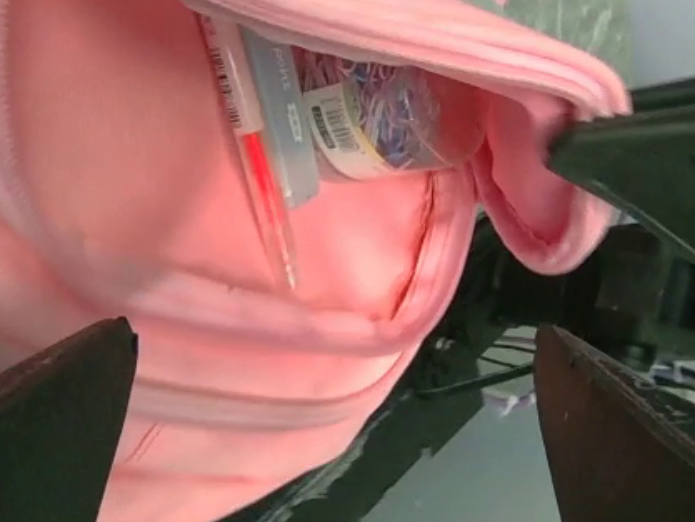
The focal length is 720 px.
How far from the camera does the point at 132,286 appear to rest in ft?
0.646

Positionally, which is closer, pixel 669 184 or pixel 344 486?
pixel 669 184

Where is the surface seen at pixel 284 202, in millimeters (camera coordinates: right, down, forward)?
(-21, -20, 242)

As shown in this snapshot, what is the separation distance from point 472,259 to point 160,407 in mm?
313

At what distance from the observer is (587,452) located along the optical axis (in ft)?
0.371

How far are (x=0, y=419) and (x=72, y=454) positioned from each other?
25mm

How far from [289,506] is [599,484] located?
0.317 meters

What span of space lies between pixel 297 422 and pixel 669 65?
55.8 cm

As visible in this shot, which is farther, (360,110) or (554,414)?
(360,110)

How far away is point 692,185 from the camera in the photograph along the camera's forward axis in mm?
185

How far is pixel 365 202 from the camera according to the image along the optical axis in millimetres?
278

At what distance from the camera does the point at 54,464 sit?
0.112 meters

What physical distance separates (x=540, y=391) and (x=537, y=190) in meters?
0.094

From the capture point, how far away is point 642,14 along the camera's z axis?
2.120ft

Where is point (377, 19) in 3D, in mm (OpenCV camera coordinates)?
(6, -51, 150)

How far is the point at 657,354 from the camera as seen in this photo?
42.0 cm

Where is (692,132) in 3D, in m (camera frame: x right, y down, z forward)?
(0.085, -0.032, 0.175)

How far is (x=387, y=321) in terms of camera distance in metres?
0.280

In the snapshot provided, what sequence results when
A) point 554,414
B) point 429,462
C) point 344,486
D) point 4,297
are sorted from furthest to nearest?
1. point 429,462
2. point 344,486
3. point 4,297
4. point 554,414

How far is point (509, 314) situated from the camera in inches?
19.76

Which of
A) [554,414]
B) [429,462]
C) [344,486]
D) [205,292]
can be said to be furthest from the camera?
[429,462]

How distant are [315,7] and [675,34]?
0.595 metres

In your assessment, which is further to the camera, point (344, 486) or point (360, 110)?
point (344, 486)
